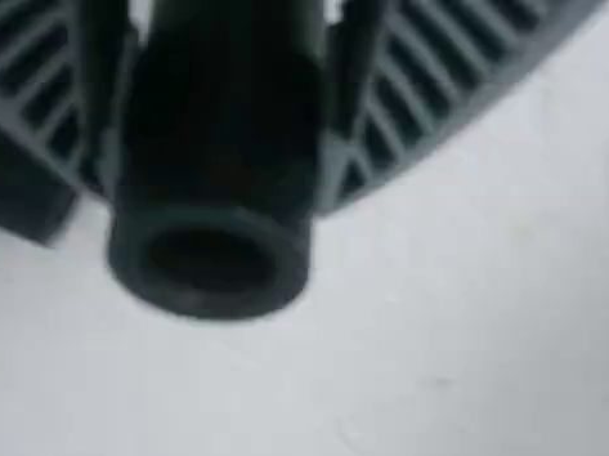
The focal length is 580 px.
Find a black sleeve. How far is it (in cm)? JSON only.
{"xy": [215, 180], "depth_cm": 10.1}
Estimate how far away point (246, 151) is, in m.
0.104
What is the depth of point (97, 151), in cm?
11.5
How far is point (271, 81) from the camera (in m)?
0.111
